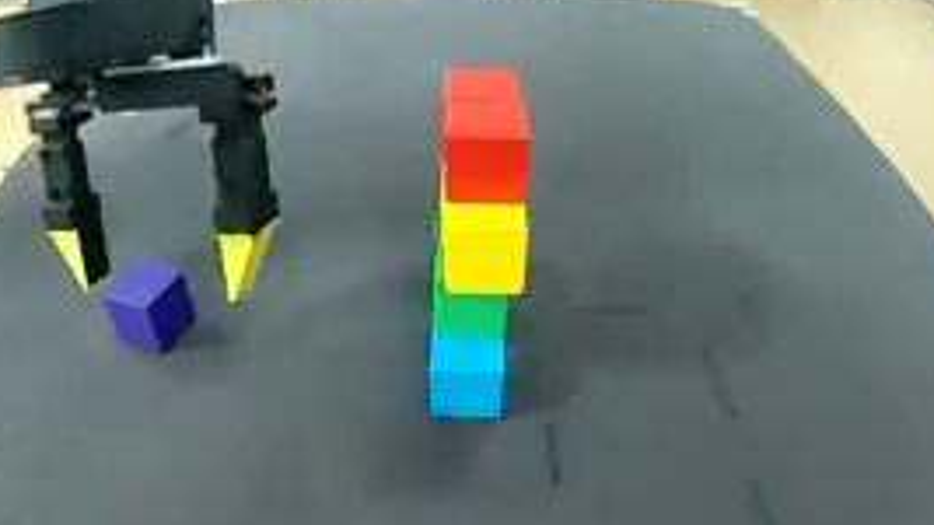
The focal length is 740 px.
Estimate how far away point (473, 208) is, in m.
0.27
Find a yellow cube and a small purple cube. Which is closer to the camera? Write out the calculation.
Yellow cube: at (484, 236), depth ≈ 26.7 cm
Small purple cube: at (152, 306), depth ≈ 32.0 cm
Depths: 26.7 < 32.0
Closer to the camera: yellow cube
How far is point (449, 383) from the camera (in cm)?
30.2
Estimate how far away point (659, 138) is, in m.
0.50
